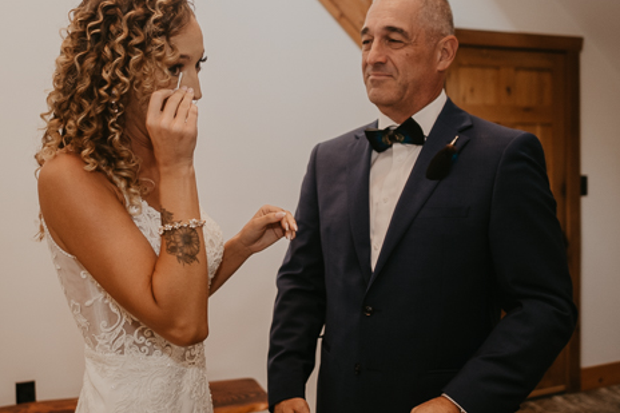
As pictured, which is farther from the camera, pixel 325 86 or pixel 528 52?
pixel 528 52

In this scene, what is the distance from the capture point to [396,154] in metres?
1.51

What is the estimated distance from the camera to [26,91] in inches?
101

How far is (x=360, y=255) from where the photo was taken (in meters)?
1.41

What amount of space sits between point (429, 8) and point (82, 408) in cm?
127

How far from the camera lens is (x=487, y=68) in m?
3.69

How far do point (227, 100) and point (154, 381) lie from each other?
6.06 ft

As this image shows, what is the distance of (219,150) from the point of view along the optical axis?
2.91 meters

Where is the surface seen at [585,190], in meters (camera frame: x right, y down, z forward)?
(1.81, -0.11, 4.04)

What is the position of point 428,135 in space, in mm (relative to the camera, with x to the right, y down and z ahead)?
(282, -173, 1442)

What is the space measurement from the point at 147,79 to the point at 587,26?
3.57m

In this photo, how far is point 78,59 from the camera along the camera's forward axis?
3.95 feet

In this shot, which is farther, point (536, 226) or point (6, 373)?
point (6, 373)

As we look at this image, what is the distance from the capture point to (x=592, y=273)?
13.4 feet

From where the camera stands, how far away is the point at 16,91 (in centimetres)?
255

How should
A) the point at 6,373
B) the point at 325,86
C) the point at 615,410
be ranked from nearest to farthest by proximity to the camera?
the point at 6,373
the point at 325,86
the point at 615,410

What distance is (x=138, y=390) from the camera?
4.24ft

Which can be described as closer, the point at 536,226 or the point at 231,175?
the point at 536,226

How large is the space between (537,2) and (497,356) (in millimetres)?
3216

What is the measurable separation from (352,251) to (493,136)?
42 cm

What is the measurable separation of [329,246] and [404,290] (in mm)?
245

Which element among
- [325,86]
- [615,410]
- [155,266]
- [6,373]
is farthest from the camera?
[615,410]

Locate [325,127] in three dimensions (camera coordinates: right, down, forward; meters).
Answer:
(0.08, -0.42, 3.15)
